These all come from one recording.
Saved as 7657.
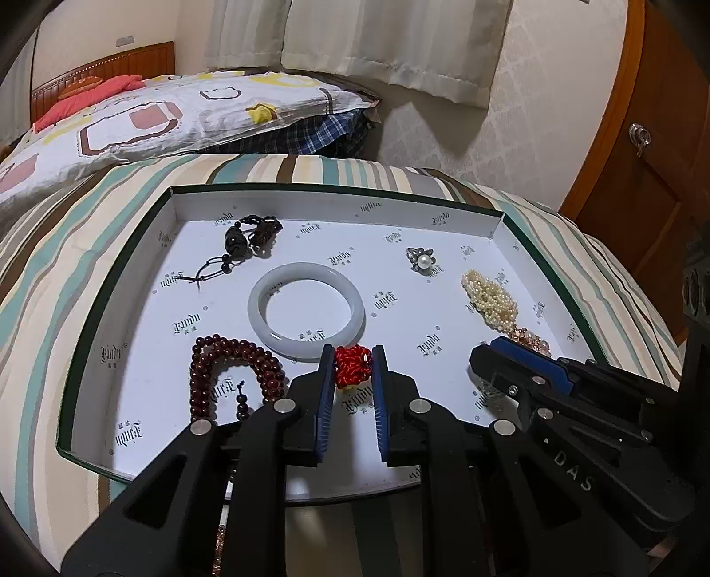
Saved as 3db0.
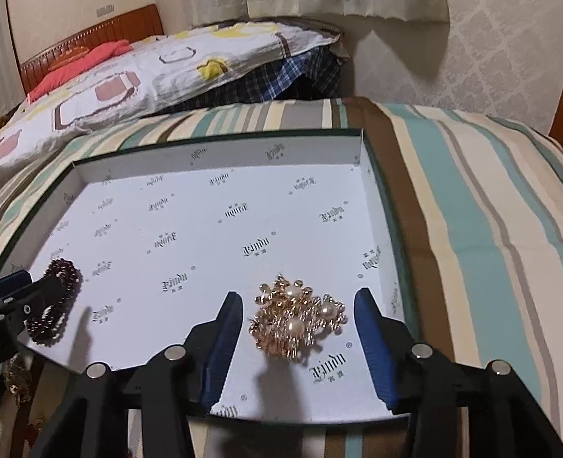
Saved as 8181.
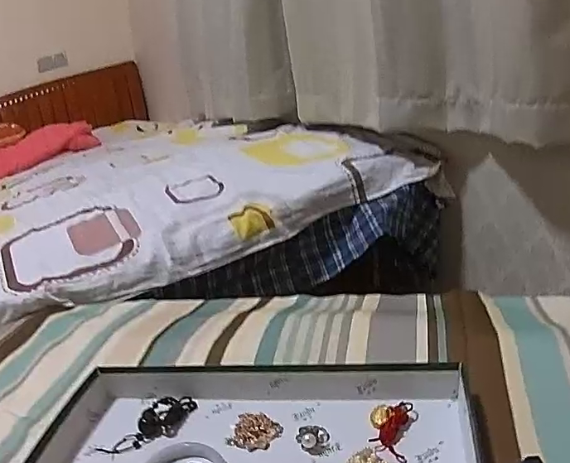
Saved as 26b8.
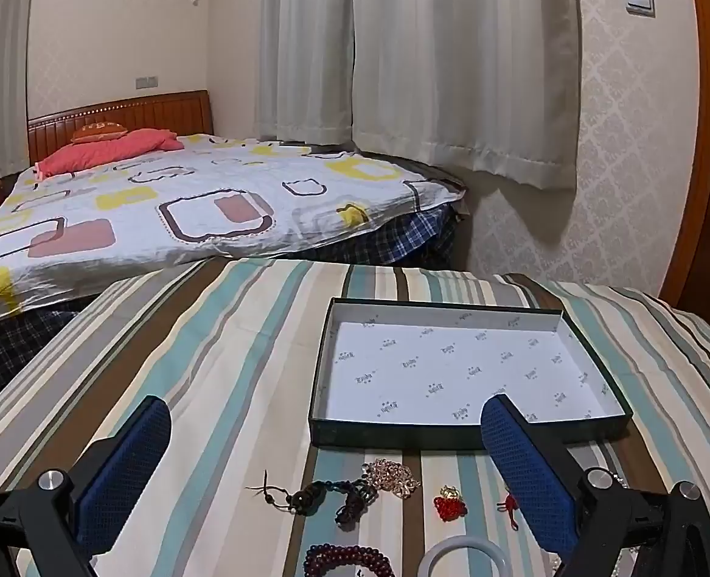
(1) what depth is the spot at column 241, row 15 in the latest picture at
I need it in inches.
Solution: Roughly 74.5 in.
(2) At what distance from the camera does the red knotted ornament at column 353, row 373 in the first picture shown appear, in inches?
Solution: Roughly 4.5 in.
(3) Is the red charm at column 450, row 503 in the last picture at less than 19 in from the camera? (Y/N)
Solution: Y.
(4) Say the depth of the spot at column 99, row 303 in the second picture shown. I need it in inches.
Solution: Roughly 6.4 in.
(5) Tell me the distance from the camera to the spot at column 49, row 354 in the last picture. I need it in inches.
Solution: Roughly 14.6 in.
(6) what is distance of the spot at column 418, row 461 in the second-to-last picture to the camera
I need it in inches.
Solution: Roughly 12.5 in.
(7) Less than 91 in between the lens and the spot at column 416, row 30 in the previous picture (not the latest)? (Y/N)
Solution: Y.
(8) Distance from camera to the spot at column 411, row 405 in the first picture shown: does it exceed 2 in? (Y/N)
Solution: Y.
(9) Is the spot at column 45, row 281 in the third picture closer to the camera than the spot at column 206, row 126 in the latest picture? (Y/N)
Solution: Y.
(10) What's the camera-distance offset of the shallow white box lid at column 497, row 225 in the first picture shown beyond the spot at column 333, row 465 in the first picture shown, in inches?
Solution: Roughly 6.3 in.
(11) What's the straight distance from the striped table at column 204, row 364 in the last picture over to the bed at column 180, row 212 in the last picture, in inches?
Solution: Roughly 20.4 in.
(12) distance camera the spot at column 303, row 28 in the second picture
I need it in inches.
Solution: Roughly 30.6 in.
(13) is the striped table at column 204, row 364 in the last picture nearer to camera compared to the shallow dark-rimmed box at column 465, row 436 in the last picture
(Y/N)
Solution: N.
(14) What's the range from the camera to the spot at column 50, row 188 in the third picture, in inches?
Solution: Roughly 51.9 in.
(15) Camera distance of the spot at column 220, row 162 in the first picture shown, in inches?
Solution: Roughly 12.0 in.
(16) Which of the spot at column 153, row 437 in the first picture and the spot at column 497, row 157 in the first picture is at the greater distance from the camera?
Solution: The spot at column 497, row 157 in the first picture.
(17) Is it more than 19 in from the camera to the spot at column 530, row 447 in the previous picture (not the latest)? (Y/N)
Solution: N.
